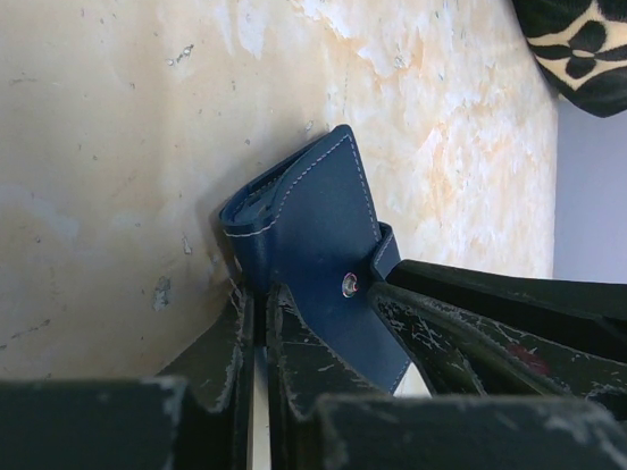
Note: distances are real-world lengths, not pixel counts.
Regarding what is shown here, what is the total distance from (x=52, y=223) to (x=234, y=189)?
0.06 m

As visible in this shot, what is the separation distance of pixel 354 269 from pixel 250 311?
0.219ft

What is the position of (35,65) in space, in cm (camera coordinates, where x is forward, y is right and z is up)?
(9.6, -5.8, 3.6)

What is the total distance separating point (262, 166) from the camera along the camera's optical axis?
16.0 centimetres

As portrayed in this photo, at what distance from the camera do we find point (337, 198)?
6.50 inches

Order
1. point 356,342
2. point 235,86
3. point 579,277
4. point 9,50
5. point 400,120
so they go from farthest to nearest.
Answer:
point 579,277 → point 400,120 → point 356,342 → point 235,86 → point 9,50

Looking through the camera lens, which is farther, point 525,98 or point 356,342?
point 525,98

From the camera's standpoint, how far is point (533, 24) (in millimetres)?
430

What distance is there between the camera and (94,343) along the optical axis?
11.1cm

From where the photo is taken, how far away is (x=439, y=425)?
1.27 inches

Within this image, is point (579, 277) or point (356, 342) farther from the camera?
point (579, 277)

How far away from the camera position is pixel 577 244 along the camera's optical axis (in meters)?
0.67

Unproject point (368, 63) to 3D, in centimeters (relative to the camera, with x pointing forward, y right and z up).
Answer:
(21.8, 2.3, 7.6)

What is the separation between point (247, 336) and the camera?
0.10 m

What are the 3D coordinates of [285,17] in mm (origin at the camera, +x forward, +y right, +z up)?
(167, -10, 75)

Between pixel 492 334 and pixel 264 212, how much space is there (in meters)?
0.07

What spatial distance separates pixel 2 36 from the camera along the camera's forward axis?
0.296ft

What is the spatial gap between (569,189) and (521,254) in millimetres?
245

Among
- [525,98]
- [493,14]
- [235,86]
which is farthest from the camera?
[525,98]

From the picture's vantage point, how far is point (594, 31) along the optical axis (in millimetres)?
408

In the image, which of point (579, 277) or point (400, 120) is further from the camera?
point (579, 277)

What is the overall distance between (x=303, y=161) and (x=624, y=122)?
630mm

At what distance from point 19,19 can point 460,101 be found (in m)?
0.28
